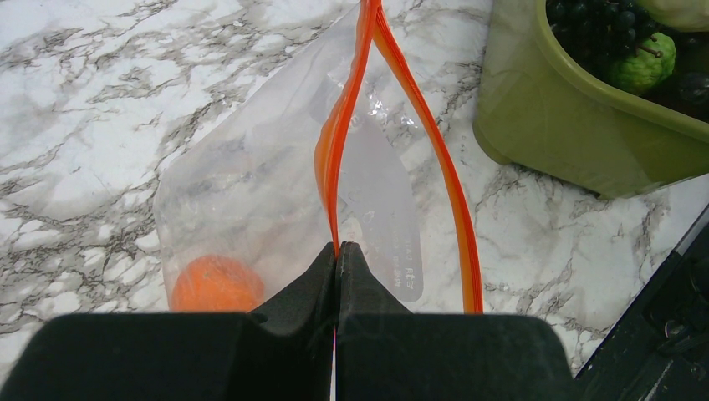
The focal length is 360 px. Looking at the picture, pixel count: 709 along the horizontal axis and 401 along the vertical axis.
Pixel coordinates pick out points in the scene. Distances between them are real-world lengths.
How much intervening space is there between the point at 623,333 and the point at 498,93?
0.300 m

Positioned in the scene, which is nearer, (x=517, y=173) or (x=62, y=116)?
(x=62, y=116)

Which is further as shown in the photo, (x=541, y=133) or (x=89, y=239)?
(x=541, y=133)

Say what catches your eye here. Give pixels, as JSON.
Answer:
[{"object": "thin red-orange zipper strip", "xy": [333, 159]}]

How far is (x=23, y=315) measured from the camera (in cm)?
30.1

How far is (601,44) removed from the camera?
1.340ft

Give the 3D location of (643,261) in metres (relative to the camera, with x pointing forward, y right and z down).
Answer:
(0.438, 0.349, 0.068)

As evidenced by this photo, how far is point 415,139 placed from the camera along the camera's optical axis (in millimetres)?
437

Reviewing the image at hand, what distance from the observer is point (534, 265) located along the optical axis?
1.338 feet

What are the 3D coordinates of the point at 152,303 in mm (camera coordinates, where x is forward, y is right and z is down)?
(322, -184, 88)

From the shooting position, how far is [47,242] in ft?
1.060

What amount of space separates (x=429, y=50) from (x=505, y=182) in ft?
0.683

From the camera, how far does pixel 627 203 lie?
1.525 ft

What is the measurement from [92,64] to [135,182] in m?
0.153

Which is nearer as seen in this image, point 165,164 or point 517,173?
point 165,164

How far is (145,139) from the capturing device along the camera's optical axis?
37.4cm

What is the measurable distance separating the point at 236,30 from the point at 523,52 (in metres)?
0.332

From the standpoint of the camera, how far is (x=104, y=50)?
402mm
